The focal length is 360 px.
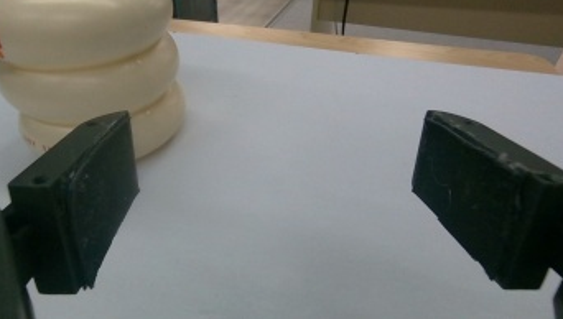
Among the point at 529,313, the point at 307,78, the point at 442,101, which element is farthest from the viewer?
the point at 307,78

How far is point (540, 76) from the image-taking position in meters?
0.325

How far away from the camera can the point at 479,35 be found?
135.1 cm

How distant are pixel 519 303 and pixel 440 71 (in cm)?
22.6

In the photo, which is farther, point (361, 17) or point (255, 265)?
point (361, 17)

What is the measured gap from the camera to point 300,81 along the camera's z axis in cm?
30.5

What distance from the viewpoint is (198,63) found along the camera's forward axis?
32.4 centimetres

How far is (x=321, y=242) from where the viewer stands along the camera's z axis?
0.174 meters

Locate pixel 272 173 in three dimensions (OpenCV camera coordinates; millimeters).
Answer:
(-6, 8, 209)

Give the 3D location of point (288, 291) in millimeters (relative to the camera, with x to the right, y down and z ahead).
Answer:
(3, 56, 154)

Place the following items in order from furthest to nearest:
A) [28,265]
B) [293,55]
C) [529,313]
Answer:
[293,55] → [529,313] → [28,265]

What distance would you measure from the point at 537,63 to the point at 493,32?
3.624ft

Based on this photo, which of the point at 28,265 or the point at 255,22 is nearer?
the point at 28,265

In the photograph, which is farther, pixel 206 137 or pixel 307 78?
pixel 307 78

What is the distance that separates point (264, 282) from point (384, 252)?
58 mm

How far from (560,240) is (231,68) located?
0.284 meters

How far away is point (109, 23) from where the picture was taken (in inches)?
6.36

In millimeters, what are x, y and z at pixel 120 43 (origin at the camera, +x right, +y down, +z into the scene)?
(-79, -57, 169)

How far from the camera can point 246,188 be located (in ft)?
0.653

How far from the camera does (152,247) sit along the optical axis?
0.167 m

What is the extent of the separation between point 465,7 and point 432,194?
147.2 centimetres

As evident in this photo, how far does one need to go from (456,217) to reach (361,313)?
0.076 metres

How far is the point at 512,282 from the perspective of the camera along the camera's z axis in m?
0.079
